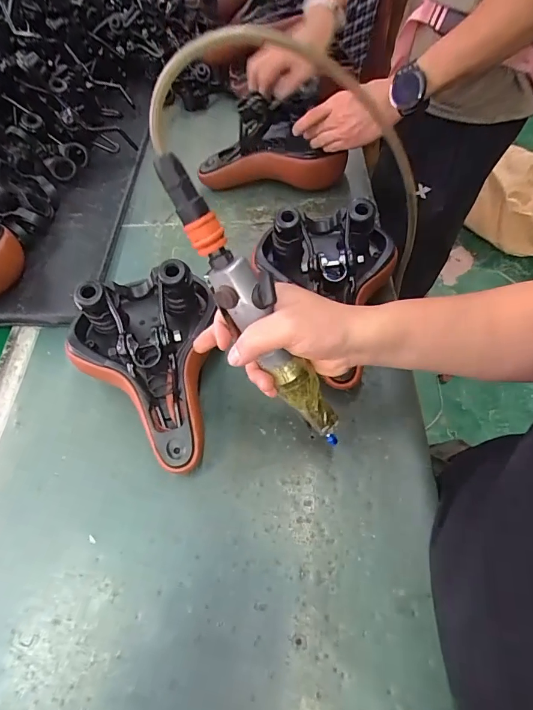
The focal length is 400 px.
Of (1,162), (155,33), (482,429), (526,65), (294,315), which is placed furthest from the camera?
(482,429)

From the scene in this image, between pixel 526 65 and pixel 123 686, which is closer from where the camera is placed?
pixel 123 686

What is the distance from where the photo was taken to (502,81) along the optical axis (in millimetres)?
541

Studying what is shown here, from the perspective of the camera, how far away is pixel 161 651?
1.181ft

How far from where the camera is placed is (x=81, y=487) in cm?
43.7

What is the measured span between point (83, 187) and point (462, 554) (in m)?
0.743

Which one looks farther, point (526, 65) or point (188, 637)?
point (526, 65)

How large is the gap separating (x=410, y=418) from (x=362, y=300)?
0.506 feet

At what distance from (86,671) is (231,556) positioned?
0.508 ft

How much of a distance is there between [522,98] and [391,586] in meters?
0.660

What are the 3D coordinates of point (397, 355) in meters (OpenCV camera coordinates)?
(0.115, 0.001, 0.350)

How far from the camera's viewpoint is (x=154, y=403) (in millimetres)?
432

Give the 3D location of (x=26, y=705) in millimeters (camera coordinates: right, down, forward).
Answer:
(-206, 301, 341)

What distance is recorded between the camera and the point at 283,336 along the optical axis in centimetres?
31.0

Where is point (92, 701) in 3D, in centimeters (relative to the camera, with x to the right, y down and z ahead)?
(-14.9, 29.7, 34.0)

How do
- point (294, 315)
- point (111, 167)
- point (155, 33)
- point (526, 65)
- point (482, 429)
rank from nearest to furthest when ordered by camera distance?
point (294, 315)
point (526, 65)
point (111, 167)
point (155, 33)
point (482, 429)

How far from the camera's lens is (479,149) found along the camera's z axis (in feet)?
2.059

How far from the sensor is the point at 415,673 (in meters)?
0.343

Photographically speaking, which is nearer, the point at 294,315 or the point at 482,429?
the point at 294,315

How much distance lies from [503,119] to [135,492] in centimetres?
71.0

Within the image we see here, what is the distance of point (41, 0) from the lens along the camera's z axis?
2.339ft

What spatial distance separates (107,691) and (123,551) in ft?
0.359

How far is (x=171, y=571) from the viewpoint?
392mm
